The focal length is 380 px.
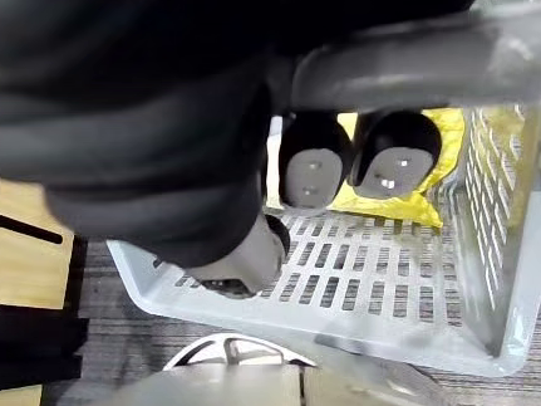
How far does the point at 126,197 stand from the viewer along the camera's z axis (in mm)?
61

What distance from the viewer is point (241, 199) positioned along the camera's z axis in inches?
2.79

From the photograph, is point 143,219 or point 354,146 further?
point 354,146

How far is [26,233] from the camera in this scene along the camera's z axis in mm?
619

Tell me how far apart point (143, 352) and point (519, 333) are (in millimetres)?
596

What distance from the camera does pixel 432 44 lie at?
0.07 m

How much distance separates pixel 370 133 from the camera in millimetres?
97

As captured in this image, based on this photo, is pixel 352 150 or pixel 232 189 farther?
pixel 352 150

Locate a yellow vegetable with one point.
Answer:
(413, 201)

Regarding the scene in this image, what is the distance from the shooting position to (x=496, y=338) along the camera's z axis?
0.23m

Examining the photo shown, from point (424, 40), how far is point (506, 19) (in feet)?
0.04

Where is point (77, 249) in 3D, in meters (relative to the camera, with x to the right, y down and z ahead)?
(-0.392, 0.094, 0.732)

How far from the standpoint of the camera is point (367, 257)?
34.9cm

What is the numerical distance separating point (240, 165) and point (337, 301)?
0.817 ft

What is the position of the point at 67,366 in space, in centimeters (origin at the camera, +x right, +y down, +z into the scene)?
(-37.3, 30.0, 64.6)

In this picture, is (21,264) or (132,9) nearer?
(132,9)

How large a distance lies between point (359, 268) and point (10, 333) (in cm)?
57.4

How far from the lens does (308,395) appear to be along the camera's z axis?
9.9 cm
